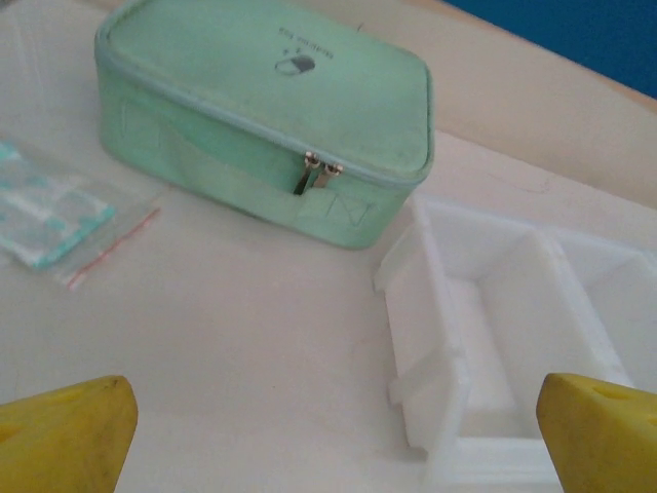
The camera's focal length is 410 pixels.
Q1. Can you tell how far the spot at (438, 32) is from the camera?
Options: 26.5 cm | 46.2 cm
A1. 46.2 cm

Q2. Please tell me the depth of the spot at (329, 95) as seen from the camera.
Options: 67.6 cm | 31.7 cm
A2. 31.7 cm

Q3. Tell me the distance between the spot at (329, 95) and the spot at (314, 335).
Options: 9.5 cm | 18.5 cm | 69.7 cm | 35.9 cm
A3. 18.5 cm

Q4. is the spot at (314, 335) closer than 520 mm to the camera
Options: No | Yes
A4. Yes

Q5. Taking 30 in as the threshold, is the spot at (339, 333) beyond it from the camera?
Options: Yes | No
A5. No

